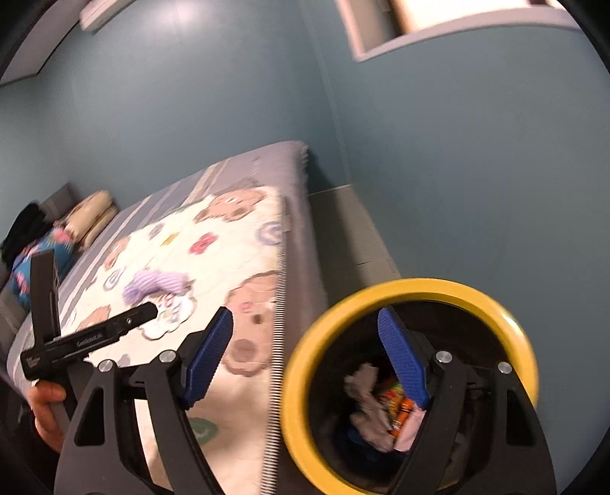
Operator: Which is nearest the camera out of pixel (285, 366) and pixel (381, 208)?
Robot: pixel (285, 366)
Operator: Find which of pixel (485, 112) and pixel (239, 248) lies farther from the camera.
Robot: pixel (239, 248)
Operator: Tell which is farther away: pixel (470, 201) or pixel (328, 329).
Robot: pixel (470, 201)
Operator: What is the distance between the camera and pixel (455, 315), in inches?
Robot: approx. 9.7 inches
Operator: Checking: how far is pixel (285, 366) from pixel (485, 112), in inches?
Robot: approx. 17.8 inches
